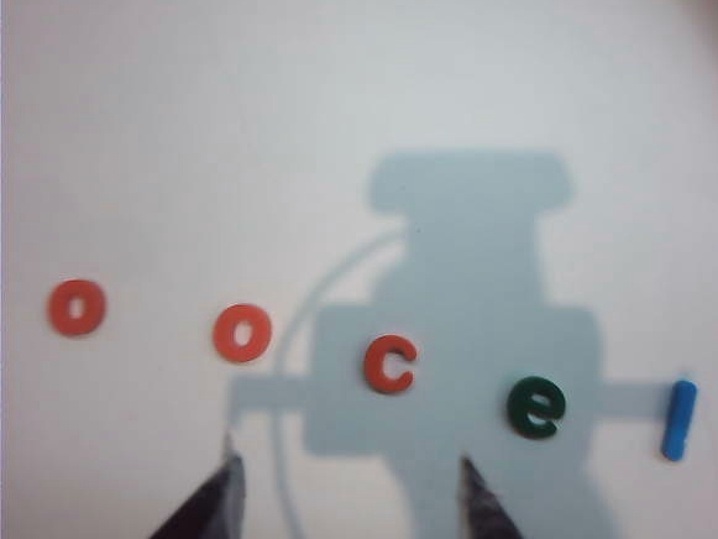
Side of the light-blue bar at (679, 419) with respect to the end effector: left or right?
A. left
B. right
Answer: B
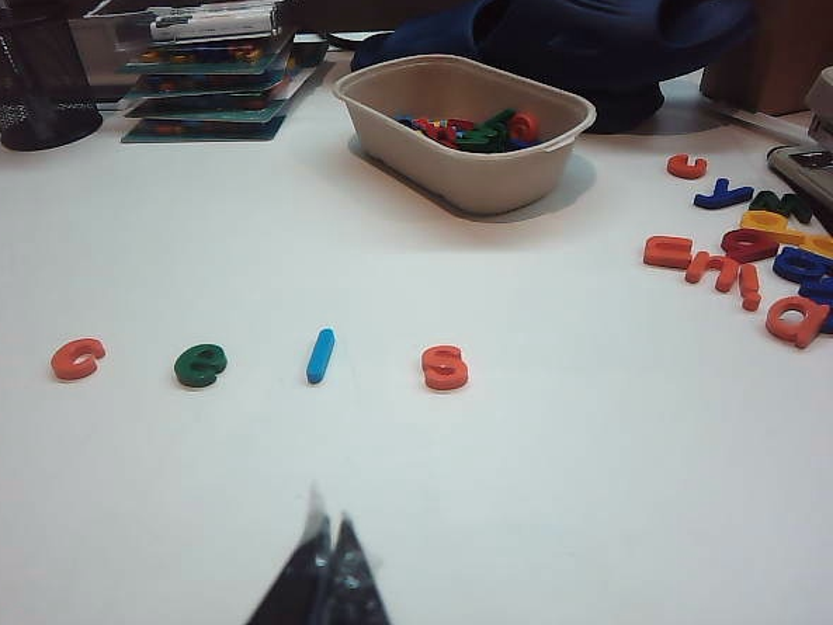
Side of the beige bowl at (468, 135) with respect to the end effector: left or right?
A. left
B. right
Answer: B
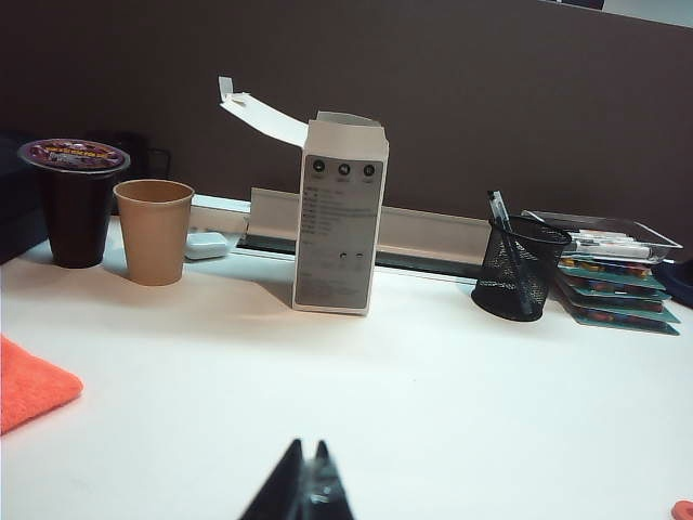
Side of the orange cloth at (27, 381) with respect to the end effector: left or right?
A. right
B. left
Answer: B
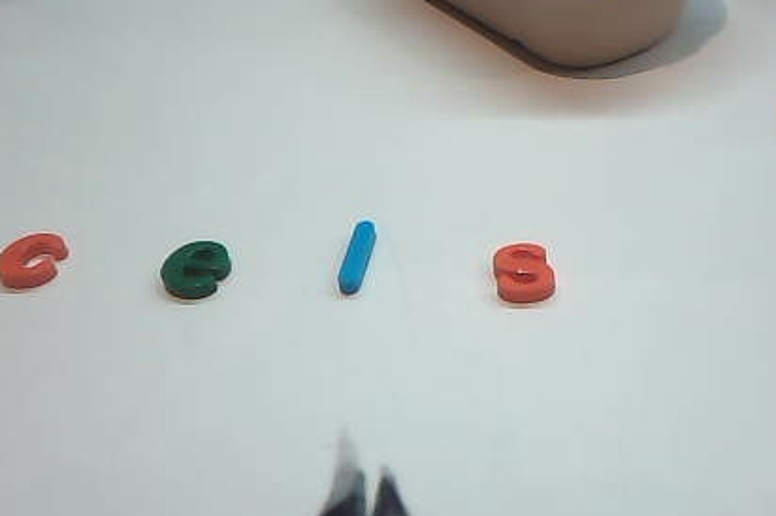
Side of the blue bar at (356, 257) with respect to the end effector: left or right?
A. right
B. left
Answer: B
